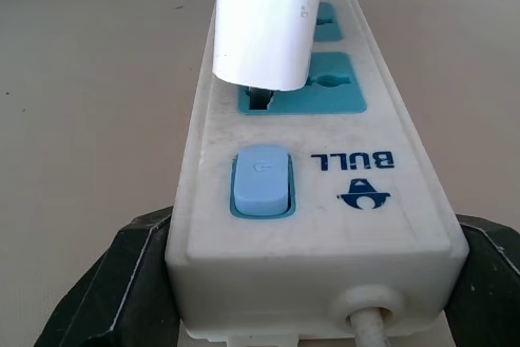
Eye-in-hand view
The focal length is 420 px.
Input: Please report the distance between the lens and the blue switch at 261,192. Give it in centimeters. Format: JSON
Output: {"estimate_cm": 7.8}
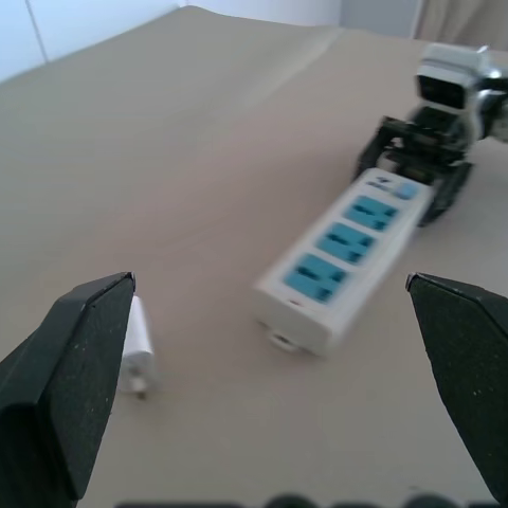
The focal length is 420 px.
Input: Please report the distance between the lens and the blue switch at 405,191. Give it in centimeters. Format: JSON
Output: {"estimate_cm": 33.8}
